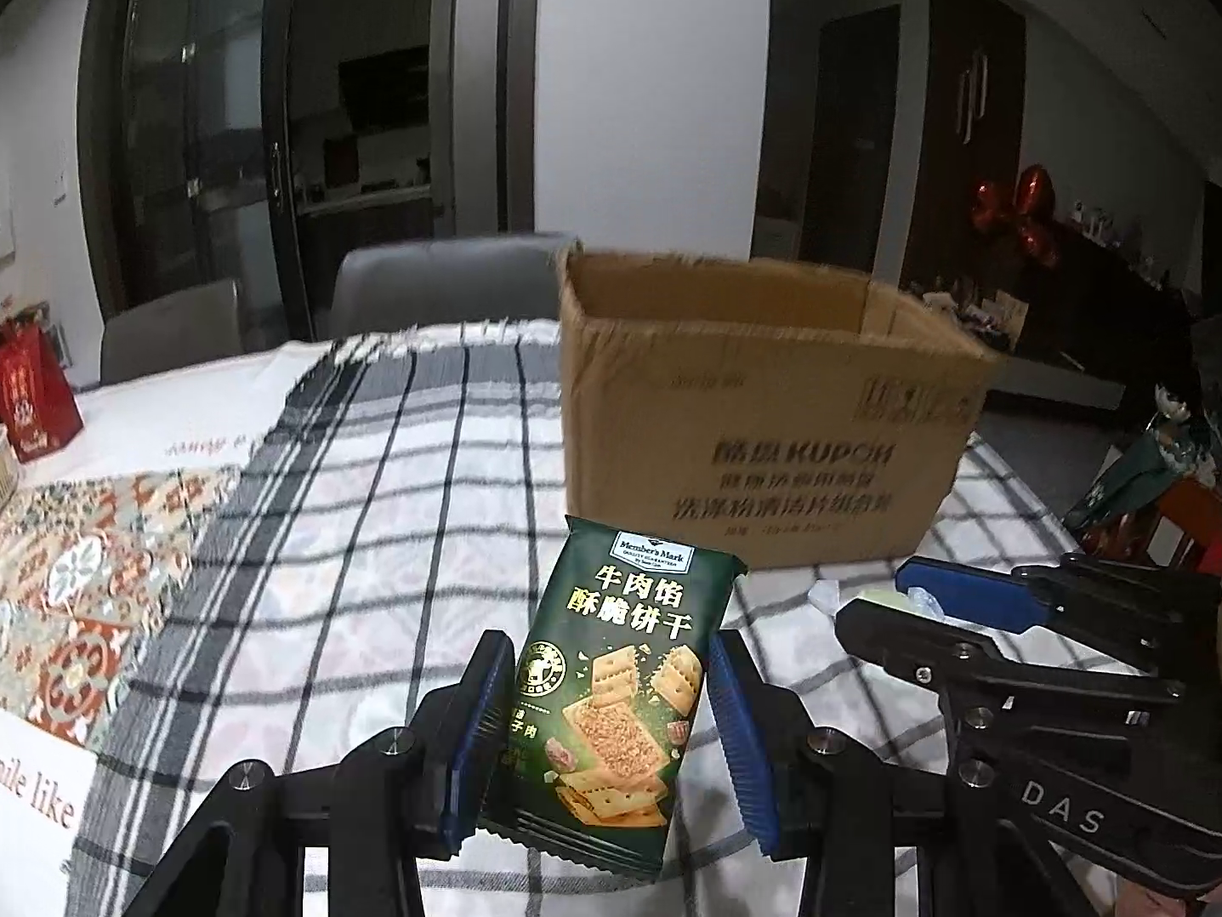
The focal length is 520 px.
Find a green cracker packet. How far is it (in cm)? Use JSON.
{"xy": [632, 609], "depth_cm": 12.2}
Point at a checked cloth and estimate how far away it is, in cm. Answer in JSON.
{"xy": [395, 521], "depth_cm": 33.0}
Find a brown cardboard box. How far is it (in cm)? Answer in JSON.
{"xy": [774, 413], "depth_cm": 22.7}
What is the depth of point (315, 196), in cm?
274.1
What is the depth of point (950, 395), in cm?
22.7
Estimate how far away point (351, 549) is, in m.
0.31
